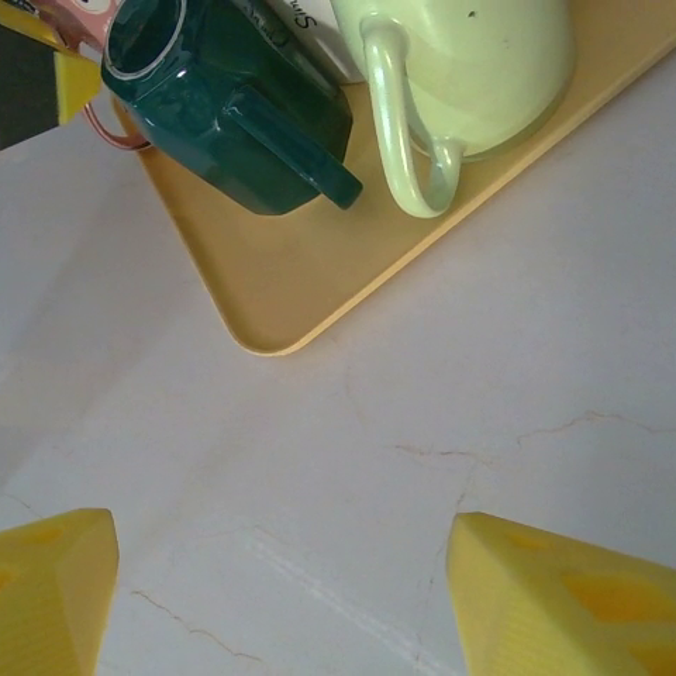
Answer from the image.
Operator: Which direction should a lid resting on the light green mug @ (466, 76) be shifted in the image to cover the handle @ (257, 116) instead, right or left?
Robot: left
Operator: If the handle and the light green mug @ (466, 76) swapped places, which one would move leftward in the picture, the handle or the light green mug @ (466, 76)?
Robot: the light green mug
